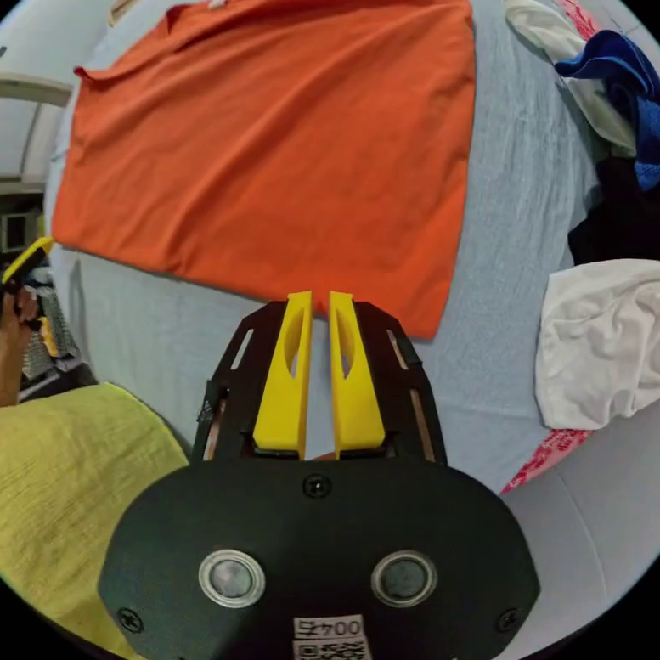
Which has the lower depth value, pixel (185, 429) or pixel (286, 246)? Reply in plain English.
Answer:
The nearer one is pixel (286, 246).
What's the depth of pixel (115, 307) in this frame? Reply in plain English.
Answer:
It's about 282 mm away.
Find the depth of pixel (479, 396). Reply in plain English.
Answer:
I'd estimate 273 mm.
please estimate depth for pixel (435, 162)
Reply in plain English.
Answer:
The depth is 177 mm.
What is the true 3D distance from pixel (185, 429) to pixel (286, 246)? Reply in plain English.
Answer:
Looks like 345 mm.
